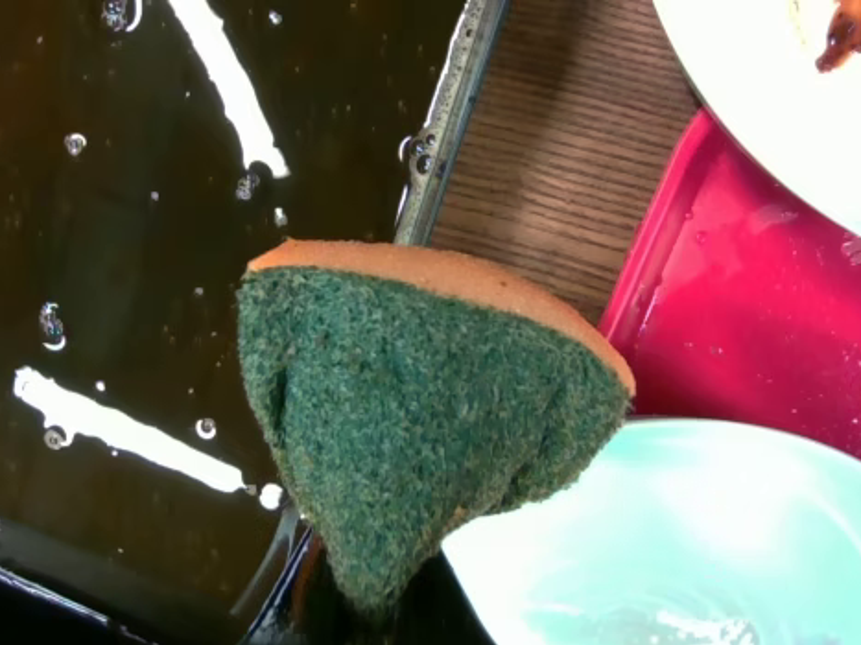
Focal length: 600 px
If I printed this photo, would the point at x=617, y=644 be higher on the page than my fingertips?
No.
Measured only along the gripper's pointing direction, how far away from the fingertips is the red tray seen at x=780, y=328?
The red tray is 0.074m ahead.
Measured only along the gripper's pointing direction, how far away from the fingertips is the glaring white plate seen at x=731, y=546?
The glaring white plate seen at x=731, y=546 is 0.050m ahead.
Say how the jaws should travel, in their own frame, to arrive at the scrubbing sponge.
You'd move 0.009m to the right, 0.035m up and 0.010m back.
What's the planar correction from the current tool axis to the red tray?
The offset is 0.111m to the right and 0.003m up.
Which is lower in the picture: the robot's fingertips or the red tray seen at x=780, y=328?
In the picture, the robot's fingertips appear lower than the red tray seen at x=780, y=328.
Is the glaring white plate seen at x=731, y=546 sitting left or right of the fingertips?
I'd say right.
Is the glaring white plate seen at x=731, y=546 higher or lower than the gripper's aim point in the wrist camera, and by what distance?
Shift 0.052m down to line up.
